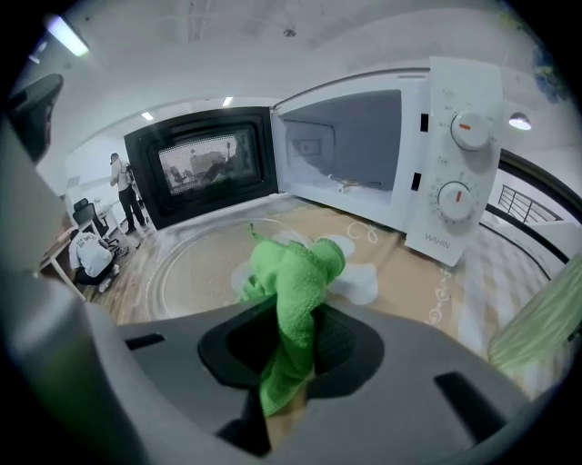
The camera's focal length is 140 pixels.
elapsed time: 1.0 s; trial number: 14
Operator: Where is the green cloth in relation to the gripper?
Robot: Between the gripper's jaws
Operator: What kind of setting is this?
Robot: It is an indoor room with white walls, a wood-look floor and ceiling lights.
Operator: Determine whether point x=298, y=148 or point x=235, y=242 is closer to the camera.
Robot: Point x=235, y=242
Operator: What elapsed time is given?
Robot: The elapsed time given is 1.0 s.
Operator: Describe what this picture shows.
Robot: A gripper holds a green cloth in front of an open white microwave on a table, with two people in the room behind.
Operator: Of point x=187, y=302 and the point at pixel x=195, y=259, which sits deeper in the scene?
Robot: The point at pixel x=195, y=259
